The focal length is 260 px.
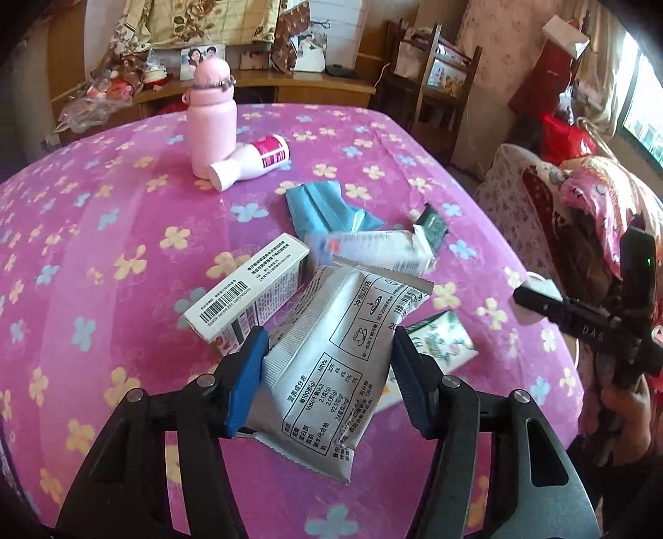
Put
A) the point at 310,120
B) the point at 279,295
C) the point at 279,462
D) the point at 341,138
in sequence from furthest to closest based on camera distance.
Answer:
the point at 310,120, the point at 341,138, the point at 279,295, the point at 279,462

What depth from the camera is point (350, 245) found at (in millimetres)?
216

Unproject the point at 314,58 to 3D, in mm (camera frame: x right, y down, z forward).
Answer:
(-82, -1283, 1142)

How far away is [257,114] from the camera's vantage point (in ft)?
1.641

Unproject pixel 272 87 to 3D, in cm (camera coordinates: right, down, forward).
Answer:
(-29.3, -96.2, 106.5)

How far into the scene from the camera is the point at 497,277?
0.295 m

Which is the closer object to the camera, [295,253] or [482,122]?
[295,253]

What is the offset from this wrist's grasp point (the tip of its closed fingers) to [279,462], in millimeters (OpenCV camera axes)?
(-34, 100, 10)

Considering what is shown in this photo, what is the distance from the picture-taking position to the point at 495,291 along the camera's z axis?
0.912 feet

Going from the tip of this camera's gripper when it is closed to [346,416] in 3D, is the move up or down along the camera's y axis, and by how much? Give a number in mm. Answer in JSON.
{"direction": "down", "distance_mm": 24}

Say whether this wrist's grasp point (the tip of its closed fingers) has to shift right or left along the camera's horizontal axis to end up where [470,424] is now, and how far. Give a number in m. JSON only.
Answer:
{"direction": "right", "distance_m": 0.038}

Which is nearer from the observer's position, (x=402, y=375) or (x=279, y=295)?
(x=402, y=375)

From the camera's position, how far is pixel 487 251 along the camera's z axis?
324 mm

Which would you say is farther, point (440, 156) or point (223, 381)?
point (440, 156)

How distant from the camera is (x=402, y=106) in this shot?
1.192 meters

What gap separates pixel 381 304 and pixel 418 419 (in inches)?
2.31

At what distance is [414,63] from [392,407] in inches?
63.12

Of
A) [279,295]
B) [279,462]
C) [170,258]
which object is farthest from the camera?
[170,258]

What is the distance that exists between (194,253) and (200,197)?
0.096 metres

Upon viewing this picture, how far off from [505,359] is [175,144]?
0.611 m

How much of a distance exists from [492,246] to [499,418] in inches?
13.87

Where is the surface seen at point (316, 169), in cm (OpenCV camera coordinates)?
(-1.7, -15.4, 36.8)

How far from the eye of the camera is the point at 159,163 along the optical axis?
13.02 inches

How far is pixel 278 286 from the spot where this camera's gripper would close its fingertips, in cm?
6.9

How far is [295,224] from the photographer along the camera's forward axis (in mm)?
269

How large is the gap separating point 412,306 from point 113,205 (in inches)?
15.35

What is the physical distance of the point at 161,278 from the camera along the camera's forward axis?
8.34 inches
